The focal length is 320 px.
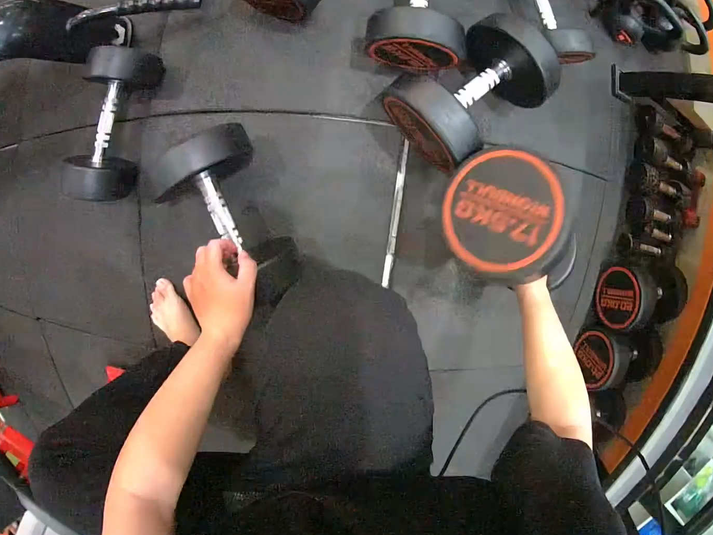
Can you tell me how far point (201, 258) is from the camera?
411 mm

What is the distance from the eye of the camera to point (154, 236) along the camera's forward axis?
1.802 ft

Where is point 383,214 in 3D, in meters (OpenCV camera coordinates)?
(0.047, -0.094, 0.558)

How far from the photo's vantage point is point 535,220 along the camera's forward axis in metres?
0.313

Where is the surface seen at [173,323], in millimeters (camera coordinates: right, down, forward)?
(-365, 112, 557)

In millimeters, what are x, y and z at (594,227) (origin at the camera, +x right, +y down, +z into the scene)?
(568, -96, 608)

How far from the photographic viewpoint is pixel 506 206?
13.42 inches

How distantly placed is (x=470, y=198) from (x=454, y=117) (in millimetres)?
107

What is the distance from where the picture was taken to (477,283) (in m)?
0.630

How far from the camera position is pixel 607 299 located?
0.626 meters

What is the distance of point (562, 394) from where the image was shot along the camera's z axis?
334mm

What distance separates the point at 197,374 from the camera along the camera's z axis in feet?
1.045

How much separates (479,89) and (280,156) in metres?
0.352

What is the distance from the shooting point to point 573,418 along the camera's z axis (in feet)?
1.003

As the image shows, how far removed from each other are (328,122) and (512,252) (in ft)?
1.238

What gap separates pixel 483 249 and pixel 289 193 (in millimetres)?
339
